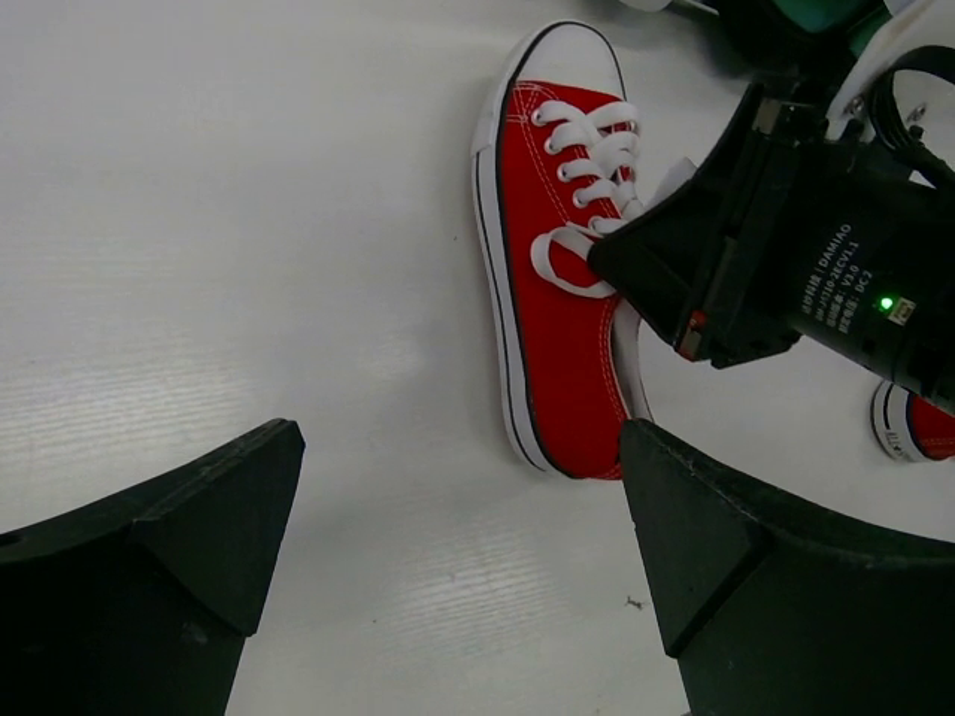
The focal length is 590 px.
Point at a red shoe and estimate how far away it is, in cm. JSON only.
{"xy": [555, 140], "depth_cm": 29.0}
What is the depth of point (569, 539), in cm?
33.8
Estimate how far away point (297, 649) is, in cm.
27.7
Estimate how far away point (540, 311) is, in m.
0.287
